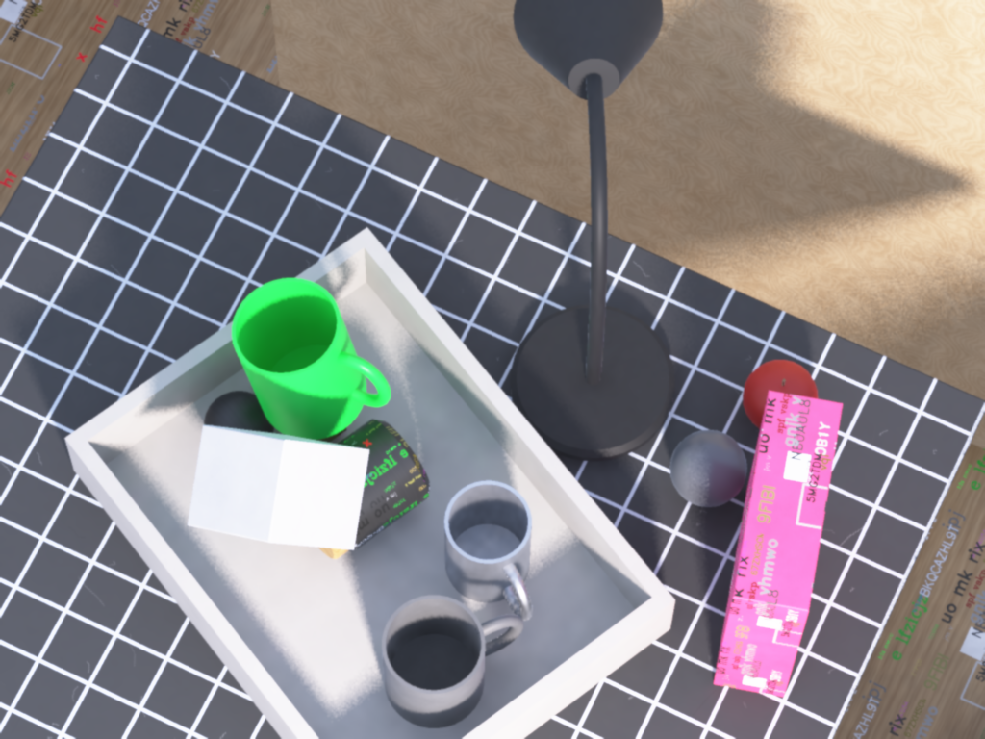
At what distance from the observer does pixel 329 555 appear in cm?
292.6

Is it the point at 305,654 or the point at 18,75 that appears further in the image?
the point at 18,75

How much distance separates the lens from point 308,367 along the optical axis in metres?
2.83

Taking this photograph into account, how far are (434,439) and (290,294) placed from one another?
191 mm

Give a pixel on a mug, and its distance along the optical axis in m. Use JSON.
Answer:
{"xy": [439, 658], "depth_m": 2.916}

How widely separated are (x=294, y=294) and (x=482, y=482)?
0.21 meters

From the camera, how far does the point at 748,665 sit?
112.36 inches

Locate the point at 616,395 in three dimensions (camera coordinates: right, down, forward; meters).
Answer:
(0.101, 0.022, 2.987)

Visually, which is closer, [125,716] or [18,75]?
[125,716]

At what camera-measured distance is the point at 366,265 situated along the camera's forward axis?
3.00m

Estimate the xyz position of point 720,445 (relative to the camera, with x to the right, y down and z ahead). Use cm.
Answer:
(18.2, 6.1, 292.8)

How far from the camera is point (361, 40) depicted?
3.61 meters

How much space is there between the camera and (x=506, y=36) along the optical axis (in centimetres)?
345.1

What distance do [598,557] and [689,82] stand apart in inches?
23.65

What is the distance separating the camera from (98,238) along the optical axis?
305.5 cm

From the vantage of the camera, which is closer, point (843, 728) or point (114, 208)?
point (114, 208)

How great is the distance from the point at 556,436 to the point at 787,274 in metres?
0.72

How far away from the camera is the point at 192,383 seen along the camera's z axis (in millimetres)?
2961
